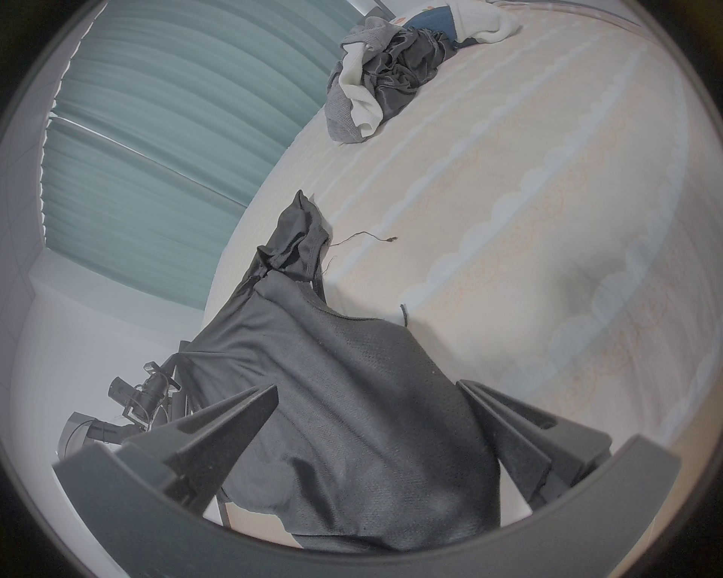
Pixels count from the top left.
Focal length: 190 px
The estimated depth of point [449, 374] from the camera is 9.6cm.
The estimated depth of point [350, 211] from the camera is 21.5cm.
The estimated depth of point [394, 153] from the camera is 19.5cm.
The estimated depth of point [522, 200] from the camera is 9.2cm.
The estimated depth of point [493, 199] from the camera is 10.6cm.
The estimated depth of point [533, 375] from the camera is 6.8cm.
